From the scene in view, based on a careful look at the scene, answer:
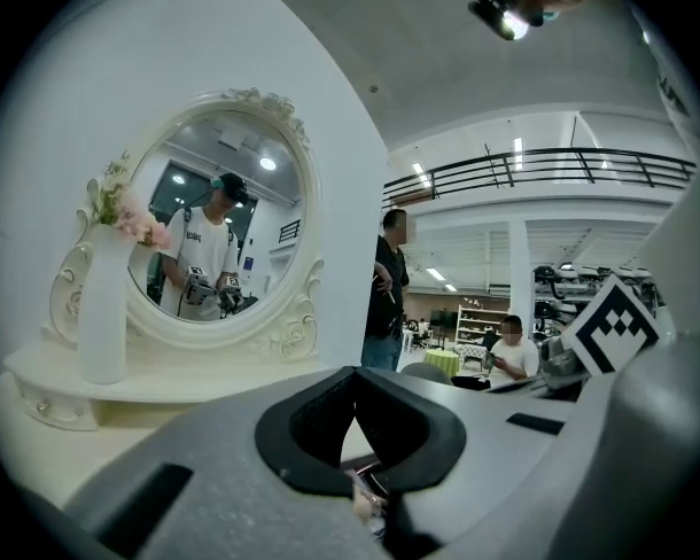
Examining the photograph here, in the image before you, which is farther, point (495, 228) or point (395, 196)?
point (395, 196)

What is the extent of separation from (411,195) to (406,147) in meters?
1.914

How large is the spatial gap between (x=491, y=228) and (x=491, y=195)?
0.483 meters

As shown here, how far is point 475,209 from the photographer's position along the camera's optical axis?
2.036 m

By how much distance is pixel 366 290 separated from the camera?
781 mm

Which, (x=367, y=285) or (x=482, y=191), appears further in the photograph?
(x=482, y=191)

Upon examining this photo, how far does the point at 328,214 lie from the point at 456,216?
95.98 inches

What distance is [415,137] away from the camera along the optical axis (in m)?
3.213

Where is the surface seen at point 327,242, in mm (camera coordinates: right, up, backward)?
(-75, 125, -566)

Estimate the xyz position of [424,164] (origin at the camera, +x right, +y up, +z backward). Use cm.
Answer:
(191.6, 303.1, -382.5)

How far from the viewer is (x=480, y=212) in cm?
199.3

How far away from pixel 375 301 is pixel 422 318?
582.9cm

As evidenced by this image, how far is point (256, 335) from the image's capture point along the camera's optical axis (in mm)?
387

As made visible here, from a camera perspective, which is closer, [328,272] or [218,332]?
[218,332]

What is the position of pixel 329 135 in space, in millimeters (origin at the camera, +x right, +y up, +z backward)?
(-78, 541, -539)

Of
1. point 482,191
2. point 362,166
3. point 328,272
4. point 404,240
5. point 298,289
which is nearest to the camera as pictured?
point 298,289

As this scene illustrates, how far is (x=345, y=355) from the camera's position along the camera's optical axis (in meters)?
0.667

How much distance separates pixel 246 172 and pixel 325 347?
1.932 ft

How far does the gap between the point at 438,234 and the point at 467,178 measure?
116.3cm

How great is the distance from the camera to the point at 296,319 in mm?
471

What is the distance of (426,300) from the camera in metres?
6.032

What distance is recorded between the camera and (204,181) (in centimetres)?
31.3

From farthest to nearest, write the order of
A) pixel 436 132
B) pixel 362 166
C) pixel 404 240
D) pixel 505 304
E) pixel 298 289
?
pixel 505 304, pixel 436 132, pixel 404 240, pixel 362 166, pixel 298 289
